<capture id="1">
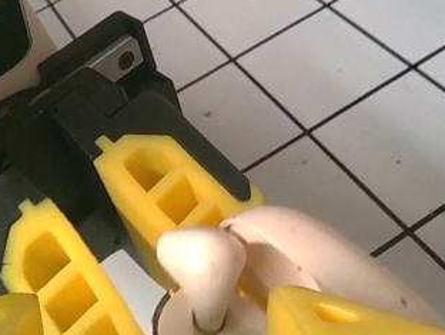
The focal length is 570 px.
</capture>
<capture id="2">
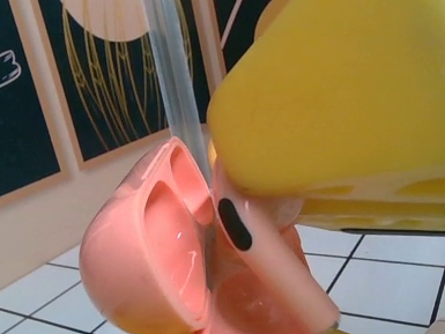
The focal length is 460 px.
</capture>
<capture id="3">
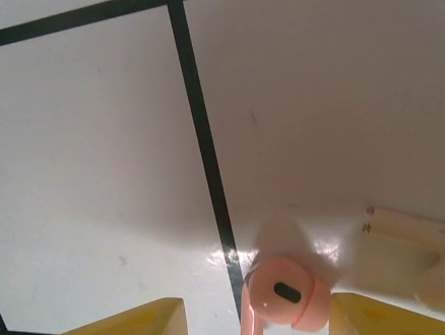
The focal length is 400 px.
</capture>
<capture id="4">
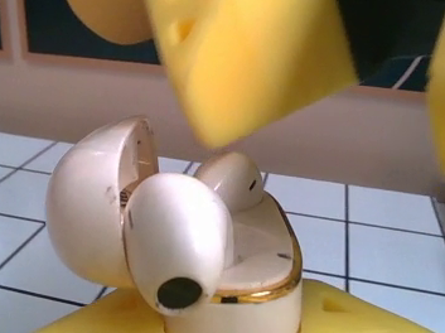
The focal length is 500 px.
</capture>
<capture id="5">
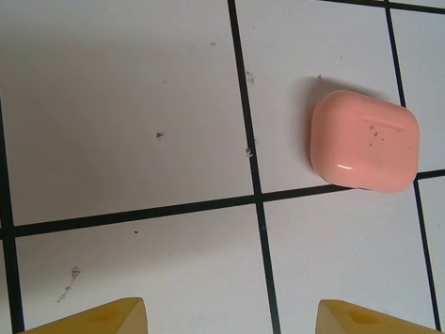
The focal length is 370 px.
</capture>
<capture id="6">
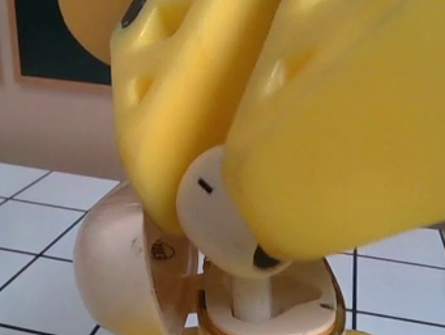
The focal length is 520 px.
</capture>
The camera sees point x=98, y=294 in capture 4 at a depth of 42.1cm.
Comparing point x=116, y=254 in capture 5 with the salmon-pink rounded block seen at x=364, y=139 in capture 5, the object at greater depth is the salmon-pink rounded block seen at x=364, y=139 in capture 5.
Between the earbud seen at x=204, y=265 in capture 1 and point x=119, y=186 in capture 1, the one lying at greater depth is point x=119, y=186 in capture 1.
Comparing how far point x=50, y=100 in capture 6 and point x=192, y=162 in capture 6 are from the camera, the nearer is point x=192, y=162 in capture 6.
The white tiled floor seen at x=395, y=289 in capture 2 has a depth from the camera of 42.0cm.
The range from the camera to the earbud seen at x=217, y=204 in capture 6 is 6.1cm.
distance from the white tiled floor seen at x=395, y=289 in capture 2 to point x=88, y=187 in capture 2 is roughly 47.2cm
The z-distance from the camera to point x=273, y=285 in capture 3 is 9.3cm.
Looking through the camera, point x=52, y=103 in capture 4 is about 75.4cm away.
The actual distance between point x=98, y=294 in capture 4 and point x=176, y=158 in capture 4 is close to 33.9cm.
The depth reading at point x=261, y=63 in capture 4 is 9.3cm.
